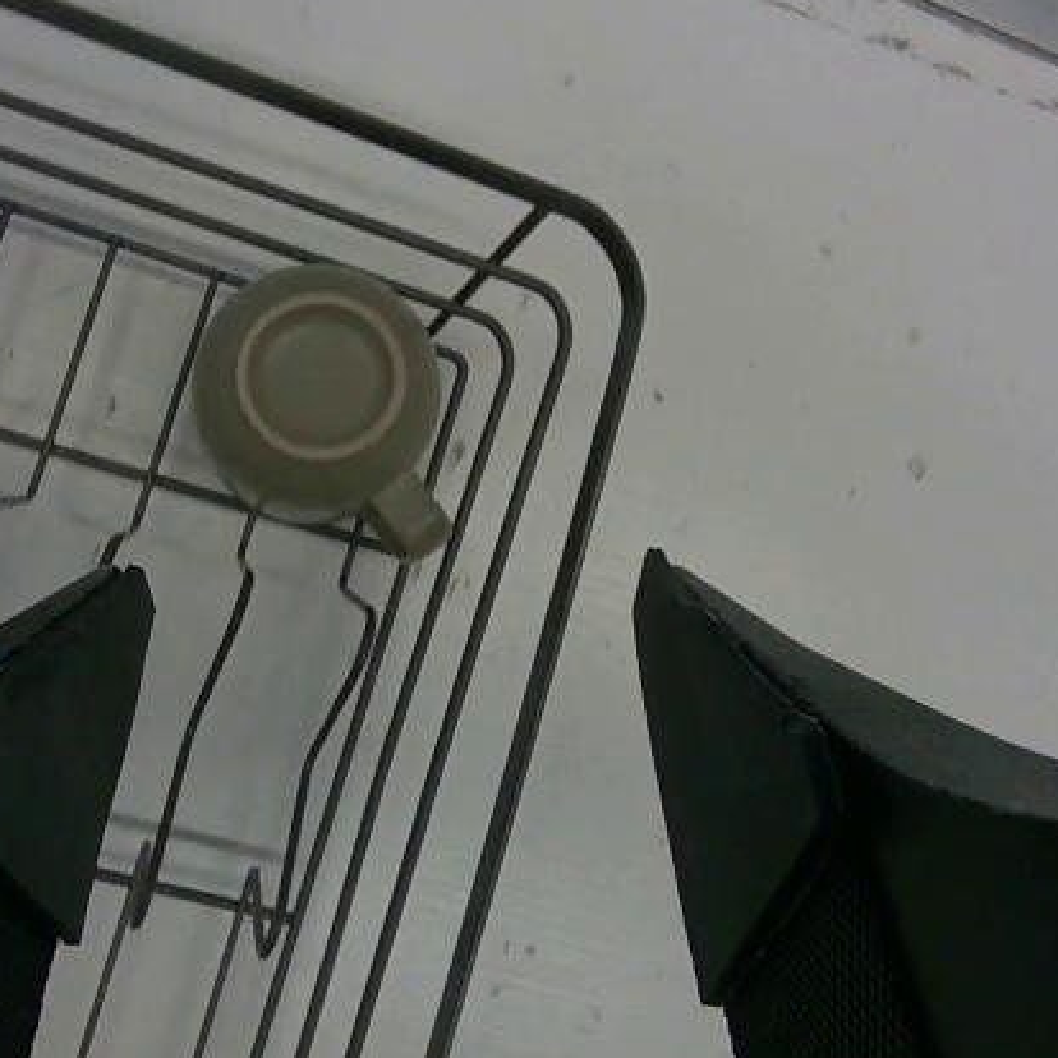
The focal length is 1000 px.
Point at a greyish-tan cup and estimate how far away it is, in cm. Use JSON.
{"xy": [315, 366], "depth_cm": 23.3}
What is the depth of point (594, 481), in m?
0.21
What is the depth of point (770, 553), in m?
0.33
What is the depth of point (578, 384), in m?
0.32
